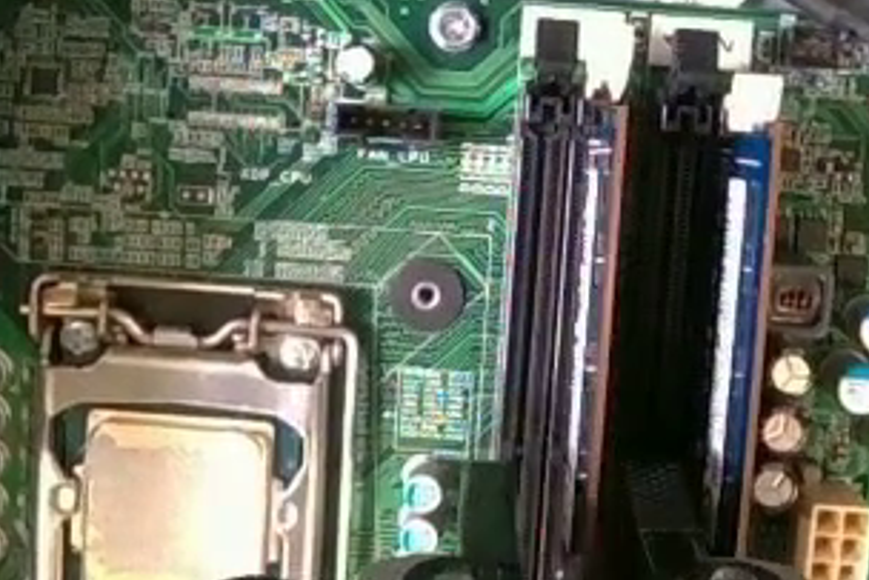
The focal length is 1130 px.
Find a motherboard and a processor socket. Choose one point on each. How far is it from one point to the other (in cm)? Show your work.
Motherboard: pixel (30, 298), depth ≈ 18.3 cm
Processor socket: pixel (201, 398), depth ≈ 18.1 cm
Offset across the image ≈ 3.3 cm
Depth offset = 18.3 - 18.1 = 0.2 cm
Total distance = √(offset across the image² + depth offset²) = √(3.3² + 0.2²) = 3.3 cm
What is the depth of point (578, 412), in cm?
16.0
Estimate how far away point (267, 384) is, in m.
0.18
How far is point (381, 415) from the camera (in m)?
0.18
